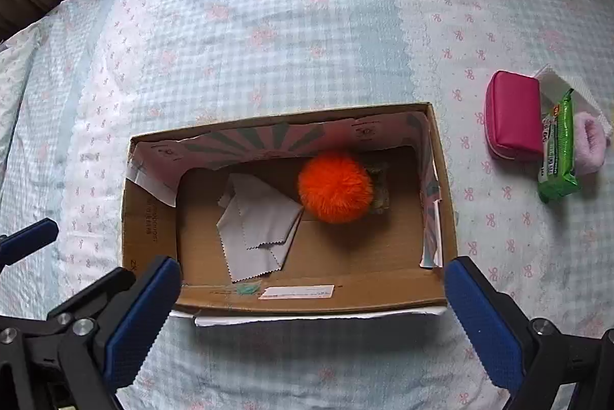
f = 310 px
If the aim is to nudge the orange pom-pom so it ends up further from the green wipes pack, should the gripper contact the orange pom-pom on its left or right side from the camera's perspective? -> right
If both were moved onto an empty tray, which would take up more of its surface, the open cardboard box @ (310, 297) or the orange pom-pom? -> the open cardboard box
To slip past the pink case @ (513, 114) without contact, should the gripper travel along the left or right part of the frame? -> left
